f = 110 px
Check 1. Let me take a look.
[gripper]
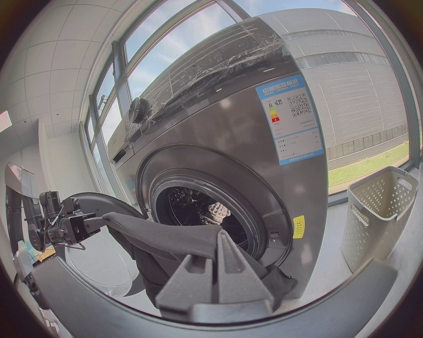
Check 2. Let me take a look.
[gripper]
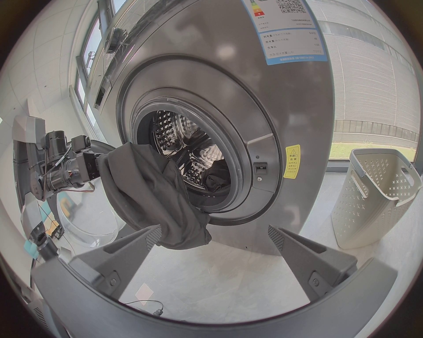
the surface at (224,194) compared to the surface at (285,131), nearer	surface at (285,131)
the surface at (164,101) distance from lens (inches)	6.7
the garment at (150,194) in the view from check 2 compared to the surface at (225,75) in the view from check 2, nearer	surface at (225,75) in the view from check 2
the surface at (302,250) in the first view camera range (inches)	6.5
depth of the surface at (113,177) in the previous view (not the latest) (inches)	75.6
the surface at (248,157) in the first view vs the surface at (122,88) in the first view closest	surface at (248,157) in the first view
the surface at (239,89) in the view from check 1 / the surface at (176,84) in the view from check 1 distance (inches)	4.1
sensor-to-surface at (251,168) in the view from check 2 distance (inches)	7.2
